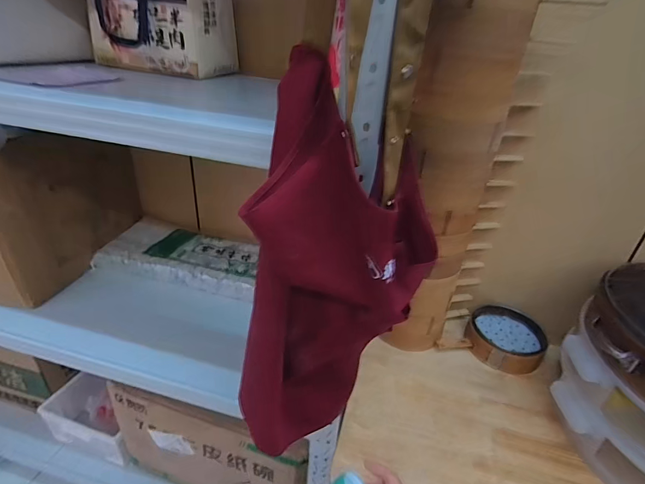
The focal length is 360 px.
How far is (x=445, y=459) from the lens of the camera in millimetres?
690

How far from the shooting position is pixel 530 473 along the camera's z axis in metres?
0.688

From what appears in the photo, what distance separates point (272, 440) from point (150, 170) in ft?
2.981

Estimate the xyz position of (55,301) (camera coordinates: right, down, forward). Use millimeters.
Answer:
(-676, 150, 938)

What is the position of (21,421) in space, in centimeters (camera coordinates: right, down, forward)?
(-102.1, 61.0, 126.3)

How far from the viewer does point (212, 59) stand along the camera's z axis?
2.611ft

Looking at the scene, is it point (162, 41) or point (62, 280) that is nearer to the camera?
point (162, 41)

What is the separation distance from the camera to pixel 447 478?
2.184 feet

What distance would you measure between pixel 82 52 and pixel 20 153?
263mm

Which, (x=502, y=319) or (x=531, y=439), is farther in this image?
(x=502, y=319)

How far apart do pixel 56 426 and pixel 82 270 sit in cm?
54.2

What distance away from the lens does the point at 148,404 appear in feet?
3.045

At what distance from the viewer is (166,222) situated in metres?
1.221

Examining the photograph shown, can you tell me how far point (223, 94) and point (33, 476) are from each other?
142.4 cm

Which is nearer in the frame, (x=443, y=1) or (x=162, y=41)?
(x=443, y=1)

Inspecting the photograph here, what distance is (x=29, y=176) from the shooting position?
2.812 feet

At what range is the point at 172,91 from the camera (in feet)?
2.855

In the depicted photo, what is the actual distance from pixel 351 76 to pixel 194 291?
31.45 inches

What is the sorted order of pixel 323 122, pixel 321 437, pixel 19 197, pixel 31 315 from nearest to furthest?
pixel 323 122 < pixel 321 437 < pixel 19 197 < pixel 31 315

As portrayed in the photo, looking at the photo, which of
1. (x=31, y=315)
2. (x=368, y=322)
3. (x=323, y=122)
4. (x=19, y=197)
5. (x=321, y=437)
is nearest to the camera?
(x=323, y=122)

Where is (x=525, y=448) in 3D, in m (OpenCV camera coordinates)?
(0.413, 0.419, 0.723)

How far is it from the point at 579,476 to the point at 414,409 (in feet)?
1.060

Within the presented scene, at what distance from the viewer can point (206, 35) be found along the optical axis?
2.486 feet
